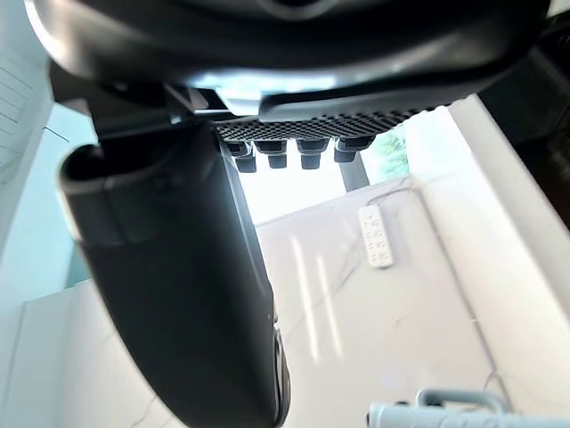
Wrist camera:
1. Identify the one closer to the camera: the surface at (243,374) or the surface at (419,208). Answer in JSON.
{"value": "surface at (243,374)"}
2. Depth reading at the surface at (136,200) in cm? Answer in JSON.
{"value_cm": 5}
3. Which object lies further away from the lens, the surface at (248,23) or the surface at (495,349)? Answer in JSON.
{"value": "surface at (495,349)"}
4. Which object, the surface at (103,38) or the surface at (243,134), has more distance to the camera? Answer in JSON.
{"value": "surface at (243,134)"}
